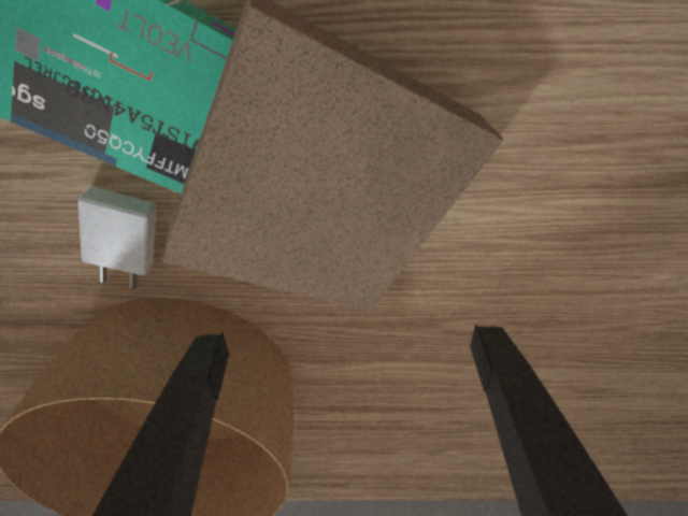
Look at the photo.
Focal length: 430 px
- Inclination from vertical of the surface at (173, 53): 90 deg
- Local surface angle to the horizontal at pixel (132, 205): 88 deg
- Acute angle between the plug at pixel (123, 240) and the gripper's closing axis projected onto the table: 70 deg
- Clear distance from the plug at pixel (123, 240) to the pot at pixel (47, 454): 1.5 cm
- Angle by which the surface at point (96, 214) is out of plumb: 90 deg
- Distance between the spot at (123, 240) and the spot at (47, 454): 19.0 cm
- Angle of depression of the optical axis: 53 deg
